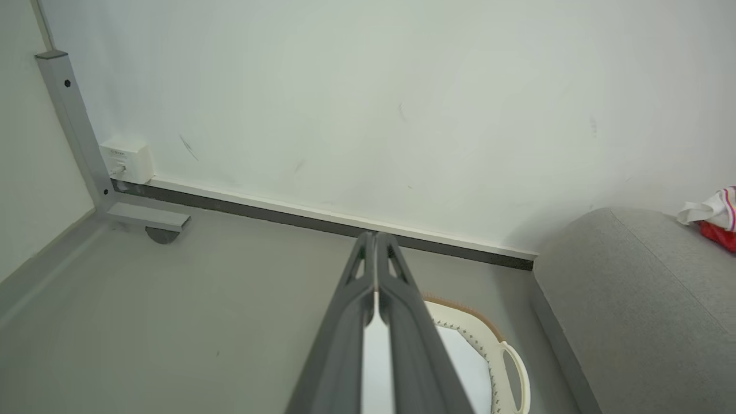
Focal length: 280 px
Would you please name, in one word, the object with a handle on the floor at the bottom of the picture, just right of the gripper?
Basket
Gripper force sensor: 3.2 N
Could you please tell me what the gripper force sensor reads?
It reads 3.2 N.
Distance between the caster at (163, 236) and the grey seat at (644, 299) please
about 94.4cm
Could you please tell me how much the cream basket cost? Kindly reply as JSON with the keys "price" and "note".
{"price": null, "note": "Sorry, the price can't be told from the photo."}
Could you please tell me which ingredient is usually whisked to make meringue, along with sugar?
Egg whites.
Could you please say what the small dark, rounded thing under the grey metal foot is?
It looks like a caster wheel.
